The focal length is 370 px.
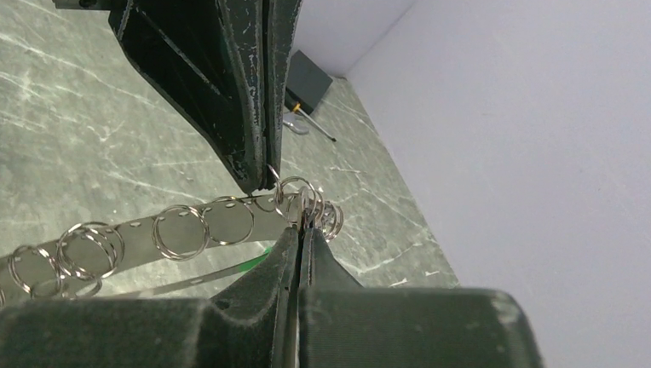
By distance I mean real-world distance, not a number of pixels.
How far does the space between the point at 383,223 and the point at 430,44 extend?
402mm

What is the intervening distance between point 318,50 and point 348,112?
0.157 m

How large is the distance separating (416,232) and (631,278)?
32.9cm

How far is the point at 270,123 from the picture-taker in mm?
144

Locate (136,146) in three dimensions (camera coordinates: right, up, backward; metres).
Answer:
(-0.226, 0.045, -0.437)

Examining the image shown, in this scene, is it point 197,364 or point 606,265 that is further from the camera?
point 606,265

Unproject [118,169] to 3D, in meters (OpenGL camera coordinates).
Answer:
(-0.230, 0.017, -0.405)

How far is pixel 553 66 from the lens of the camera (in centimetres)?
62.1

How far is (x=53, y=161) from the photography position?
1.198 ft

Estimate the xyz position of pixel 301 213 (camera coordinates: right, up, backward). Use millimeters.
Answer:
(-10, -12, -156)

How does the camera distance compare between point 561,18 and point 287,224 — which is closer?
point 287,224

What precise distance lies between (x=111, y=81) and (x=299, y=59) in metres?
0.396

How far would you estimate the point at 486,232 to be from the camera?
692 millimetres

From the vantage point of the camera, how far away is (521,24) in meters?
0.659

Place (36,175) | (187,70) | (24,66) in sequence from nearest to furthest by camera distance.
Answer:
(187,70), (36,175), (24,66)

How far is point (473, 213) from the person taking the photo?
2.331 ft

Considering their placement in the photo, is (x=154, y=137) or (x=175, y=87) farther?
(x=154, y=137)

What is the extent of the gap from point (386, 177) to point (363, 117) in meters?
0.173

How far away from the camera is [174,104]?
15.2 centimetres

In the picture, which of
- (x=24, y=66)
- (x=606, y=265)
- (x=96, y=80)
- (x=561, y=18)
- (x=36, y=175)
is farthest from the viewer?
(x=561, y=18)

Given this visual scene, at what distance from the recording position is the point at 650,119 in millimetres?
532

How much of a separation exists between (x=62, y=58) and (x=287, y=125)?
33.3 cm

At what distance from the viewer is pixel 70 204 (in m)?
0.353
